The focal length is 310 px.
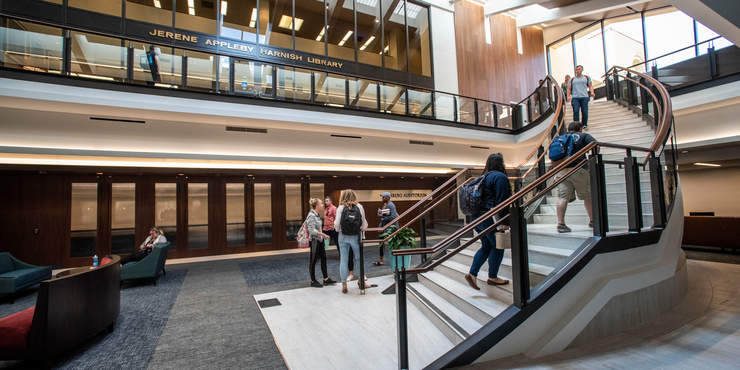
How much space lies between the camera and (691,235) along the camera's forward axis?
9.41 metres

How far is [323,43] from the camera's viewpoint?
12.2 meters

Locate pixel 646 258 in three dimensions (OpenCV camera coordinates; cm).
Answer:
(340, 90, 385)

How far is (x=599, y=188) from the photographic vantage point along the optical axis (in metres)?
3.35

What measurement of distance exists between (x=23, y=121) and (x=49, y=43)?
5.72 feet

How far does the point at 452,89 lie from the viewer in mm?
13312

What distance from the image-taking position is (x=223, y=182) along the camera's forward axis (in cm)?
994

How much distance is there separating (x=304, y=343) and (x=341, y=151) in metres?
6.57

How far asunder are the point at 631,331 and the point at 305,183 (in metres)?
9.17

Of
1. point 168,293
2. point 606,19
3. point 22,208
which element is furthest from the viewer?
point 606,19

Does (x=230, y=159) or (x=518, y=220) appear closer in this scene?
(x=518, y=220)

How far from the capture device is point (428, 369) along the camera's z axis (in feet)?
8.63

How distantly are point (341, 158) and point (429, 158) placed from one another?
317 cm

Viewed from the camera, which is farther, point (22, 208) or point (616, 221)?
point (22, 208)

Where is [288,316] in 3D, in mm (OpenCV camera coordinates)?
(-1093, 1764, 4203)

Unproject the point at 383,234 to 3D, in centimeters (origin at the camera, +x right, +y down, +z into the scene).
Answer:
(23, 84, 530)

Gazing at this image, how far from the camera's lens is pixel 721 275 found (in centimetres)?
623

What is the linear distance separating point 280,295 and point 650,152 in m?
5.66

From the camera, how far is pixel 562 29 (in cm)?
1614

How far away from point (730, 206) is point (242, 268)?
656 inches

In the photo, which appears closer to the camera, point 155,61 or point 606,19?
point 155,61

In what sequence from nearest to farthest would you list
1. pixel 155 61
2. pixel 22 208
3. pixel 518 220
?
pixel 518 220 → pixel 155 61 → pixel 22 208

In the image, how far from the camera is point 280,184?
10625 mm
